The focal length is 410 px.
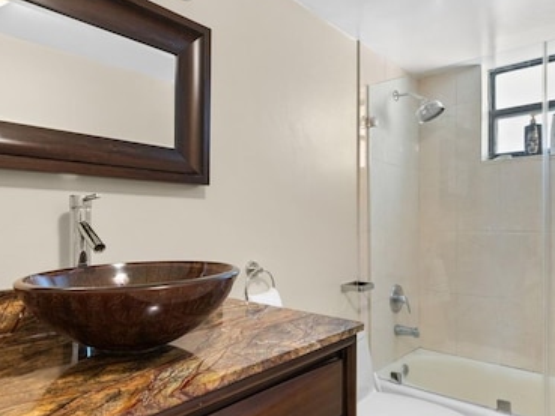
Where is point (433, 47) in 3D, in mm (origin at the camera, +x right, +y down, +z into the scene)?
(870, -887, 2327)

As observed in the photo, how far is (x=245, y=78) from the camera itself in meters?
1.51

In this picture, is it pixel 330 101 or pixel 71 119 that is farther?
pixel 330 101

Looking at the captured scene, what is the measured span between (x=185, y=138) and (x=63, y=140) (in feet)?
1.14

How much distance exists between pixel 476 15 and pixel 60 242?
2.01 meters

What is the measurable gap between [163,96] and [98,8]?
263 mm

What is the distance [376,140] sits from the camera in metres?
2.31

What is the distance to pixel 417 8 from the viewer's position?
1.90m

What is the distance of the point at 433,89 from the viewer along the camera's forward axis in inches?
107

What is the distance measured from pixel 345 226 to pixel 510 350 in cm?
132

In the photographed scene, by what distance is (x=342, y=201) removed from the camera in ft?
6.60

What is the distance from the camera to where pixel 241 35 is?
151cm

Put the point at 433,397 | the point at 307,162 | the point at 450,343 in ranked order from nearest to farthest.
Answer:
the point at 307,162, the point at 433,397, the point at 450,343

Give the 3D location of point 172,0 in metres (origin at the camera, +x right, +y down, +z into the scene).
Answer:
(-0.32, -0.63, 1.29)

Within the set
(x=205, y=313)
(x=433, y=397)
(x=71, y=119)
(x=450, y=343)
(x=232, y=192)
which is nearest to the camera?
(x=205, y=313)

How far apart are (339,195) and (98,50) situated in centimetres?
123

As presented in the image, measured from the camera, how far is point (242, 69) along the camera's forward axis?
1497mm

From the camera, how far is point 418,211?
273 cm

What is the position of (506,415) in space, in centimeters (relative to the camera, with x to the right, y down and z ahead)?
(108, 99, 188)

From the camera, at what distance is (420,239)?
2734mm

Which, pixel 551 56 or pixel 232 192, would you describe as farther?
pixel 551 56

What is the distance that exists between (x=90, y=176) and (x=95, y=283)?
30 centimetres
